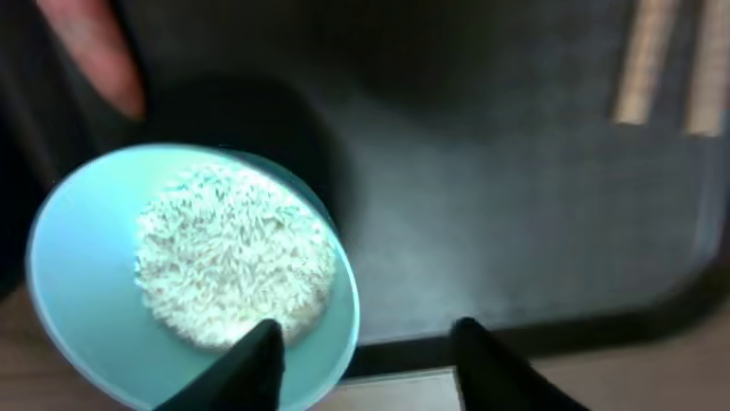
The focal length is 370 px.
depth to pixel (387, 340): 0.19 m
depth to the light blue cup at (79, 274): 0.15 m
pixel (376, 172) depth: 0.16 m
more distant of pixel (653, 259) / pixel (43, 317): Pixel (653, 259)
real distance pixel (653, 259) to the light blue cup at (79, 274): 0.25 m
